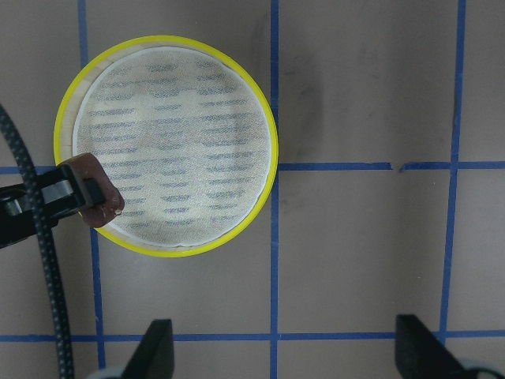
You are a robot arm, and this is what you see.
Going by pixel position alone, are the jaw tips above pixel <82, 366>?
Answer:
Yes.
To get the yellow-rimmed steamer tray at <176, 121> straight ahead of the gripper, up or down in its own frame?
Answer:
You'd move up.
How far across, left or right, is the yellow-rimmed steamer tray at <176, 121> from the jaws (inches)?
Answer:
Something like 3.9 in to the left.
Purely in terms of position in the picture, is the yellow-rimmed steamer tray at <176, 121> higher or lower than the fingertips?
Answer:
In the picture, the yellow-rimmed steamer tray at <176, 121> appears higher than the fingertips.
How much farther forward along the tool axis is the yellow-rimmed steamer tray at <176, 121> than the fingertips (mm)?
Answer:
250 mm or so.
